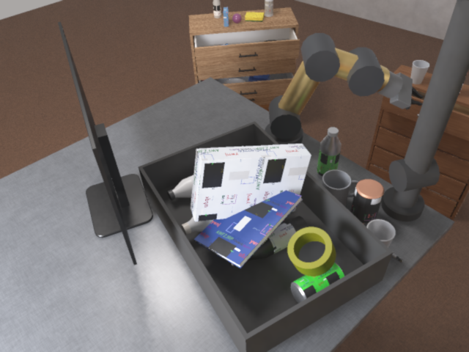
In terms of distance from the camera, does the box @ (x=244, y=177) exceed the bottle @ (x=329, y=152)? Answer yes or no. No
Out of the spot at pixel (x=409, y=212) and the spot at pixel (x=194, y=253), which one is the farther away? The spot at pixel (x=409, y=212)
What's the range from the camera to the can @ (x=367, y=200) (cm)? 111.9 centimeters
